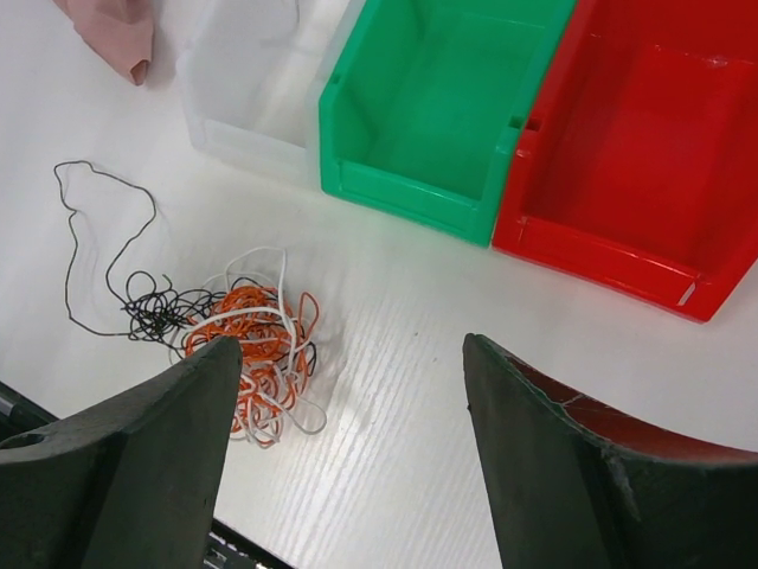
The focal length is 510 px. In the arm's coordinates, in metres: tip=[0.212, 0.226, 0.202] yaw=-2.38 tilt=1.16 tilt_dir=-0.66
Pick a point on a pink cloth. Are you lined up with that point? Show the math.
Pink cloth: at (114, 23)
Spot straight below the gripper: (450, 382)
Error right in the picture ≈ -0.265 m
Error up in the picture ≈ 0.303 m
Picture right, in the arm's axes = (cos(yaw), sin(yaw)) = (cos(-2.38), sin(-2.38)) = (-0.724, -0.690)
Picture up, in the arm's axes = (-sin(yaw), cos(yaw)) = (0.690, -0.724)
Move = error right × picture right + error up × picture up = -0.265 × (-0.724, -0.690) + 0.303 × (0.690, -0.724) = (0.401, -0.037) m
New position = tip + move = (0.212, 0.226) + (0.401, -0.037) = (0.613, 0.189) m
Distance to move = √(0.401² + (-0.037)²) = 0.403 m
Lined up (within 0.02 m)? 0.403 ≥ 0.02, so no
